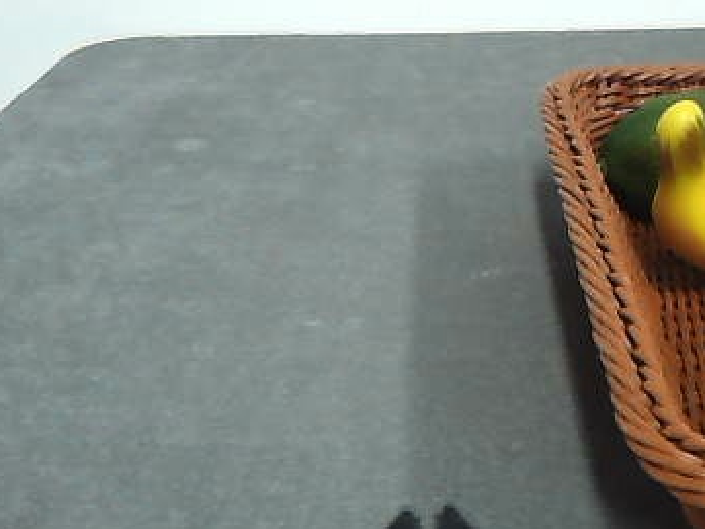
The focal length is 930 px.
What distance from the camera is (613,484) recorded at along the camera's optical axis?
28.6cm

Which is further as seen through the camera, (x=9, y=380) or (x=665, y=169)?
(x=9, y=380)

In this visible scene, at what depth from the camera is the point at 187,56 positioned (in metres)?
0.708

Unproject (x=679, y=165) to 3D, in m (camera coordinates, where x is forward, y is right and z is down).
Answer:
(0.314, 0.112, -0.034)

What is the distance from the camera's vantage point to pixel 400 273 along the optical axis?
1.338 feet

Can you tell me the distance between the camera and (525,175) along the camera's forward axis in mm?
487

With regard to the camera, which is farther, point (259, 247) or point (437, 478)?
point (259, 247)

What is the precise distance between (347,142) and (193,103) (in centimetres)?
12.8

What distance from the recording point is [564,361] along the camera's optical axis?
0.344m

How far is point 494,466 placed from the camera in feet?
0.977

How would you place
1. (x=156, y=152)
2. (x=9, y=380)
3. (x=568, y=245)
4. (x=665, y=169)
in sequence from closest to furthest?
(x=665, y=169)
(x=9, y=380)
(x=568, y=245)
(x=156, y=152)

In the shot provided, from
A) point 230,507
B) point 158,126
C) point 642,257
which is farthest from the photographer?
point 158,126

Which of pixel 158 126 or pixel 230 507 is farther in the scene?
pixel 158 126

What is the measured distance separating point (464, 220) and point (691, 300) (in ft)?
0.410

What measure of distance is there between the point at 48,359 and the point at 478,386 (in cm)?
16.6

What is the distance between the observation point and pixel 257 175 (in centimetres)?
50.6

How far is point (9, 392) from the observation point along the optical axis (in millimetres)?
351

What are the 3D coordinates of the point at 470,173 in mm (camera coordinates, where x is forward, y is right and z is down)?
(493, 63, -49)

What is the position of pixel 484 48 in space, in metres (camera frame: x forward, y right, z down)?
(0.687, 0.097, -0.159)

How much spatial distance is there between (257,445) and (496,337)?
0.105 metres

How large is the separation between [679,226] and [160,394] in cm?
19.7

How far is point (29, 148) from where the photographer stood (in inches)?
22.02

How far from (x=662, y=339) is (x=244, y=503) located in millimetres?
154
